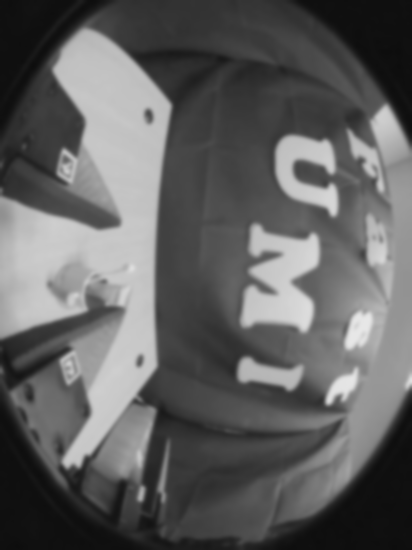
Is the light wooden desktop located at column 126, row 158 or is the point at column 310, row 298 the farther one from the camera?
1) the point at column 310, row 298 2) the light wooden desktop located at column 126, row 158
1
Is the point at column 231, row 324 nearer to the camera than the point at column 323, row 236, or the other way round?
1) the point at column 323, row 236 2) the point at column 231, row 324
1
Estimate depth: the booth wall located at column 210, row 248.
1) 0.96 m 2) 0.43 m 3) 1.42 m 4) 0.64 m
4
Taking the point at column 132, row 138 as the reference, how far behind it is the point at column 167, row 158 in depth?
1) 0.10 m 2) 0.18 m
2
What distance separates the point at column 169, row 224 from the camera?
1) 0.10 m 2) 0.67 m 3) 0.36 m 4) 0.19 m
2
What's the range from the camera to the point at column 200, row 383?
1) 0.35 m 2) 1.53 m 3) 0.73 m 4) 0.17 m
3
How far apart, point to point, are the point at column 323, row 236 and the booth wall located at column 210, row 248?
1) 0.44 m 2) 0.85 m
1
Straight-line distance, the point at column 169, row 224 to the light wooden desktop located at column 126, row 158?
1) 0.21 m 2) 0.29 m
2
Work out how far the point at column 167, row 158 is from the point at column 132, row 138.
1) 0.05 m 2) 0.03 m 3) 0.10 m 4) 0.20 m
4
